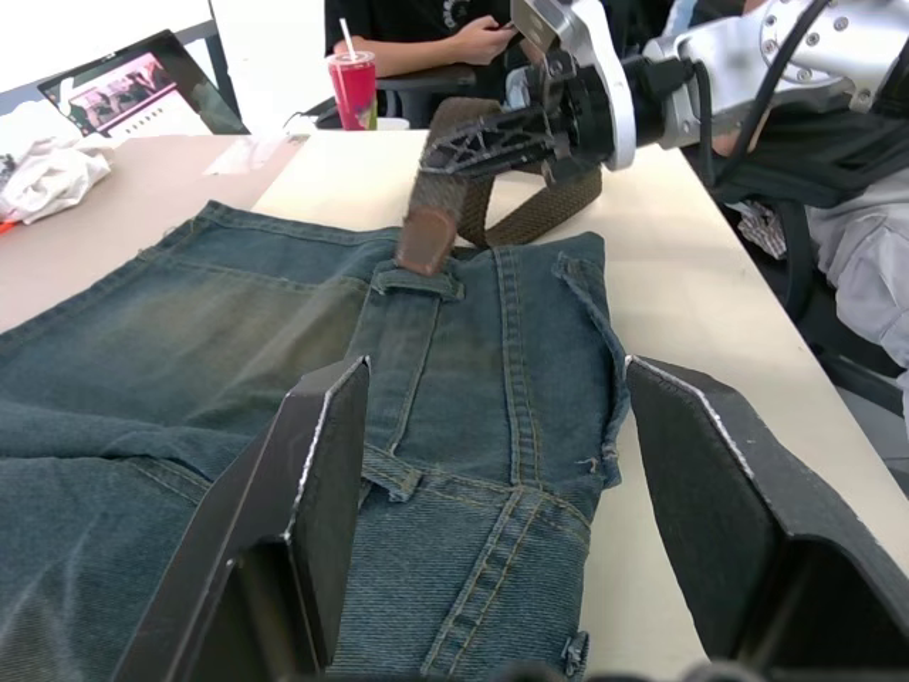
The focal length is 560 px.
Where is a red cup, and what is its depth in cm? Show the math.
Pixel: (351, 88)
Opposite edges: (330, 74), (375, 74)
Apparent span = 375 - 330 = 45 px
Actual span: about 8.1 cm
Depth = focal length * actual span / apparent span = 560 * 8.1 / 45 = 100.8 cm
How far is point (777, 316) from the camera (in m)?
0.34
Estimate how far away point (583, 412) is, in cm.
26.3
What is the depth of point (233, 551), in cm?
5.7
